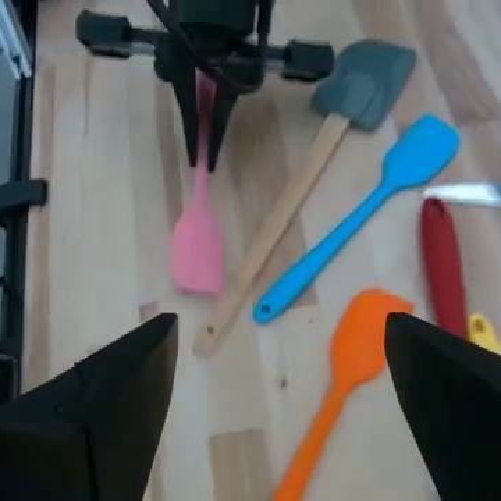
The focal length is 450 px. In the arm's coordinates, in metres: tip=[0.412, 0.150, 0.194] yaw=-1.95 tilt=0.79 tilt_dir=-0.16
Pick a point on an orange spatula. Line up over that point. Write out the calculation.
Orange spatula: at (350, 365)
Going straight down, the gripper lands at: (322, 401)
Gap right in the picture ≈ 0.019 m
Gap up in the picture ≈ 0.022 m
Picture right, in the arm's axes = (cos(yaw), sin(yaw)) = (cos(-1.95), sin(-1.95)) = (-0.370, -0.929)
Picture up, in the arm's axes = (-sin(yaw), cos(yaw)) = (0.929, -0.370)
Move = gap right × picture right + gap up × picture up = 0.019 × (-0.370, -0.929) + 0.022 × (0.929, -0.370) = (0.013, -0.026) m
Goal = tip + move = (0.412, 0.150) + (0.013, -0.026) = (0.425, 0.124) m
Distance to move = √(0.013² + (-0.026)²) = 0.029 m
Lined up to begin with (within 0.02 m)? 0.029 ≥ 0.02, so no
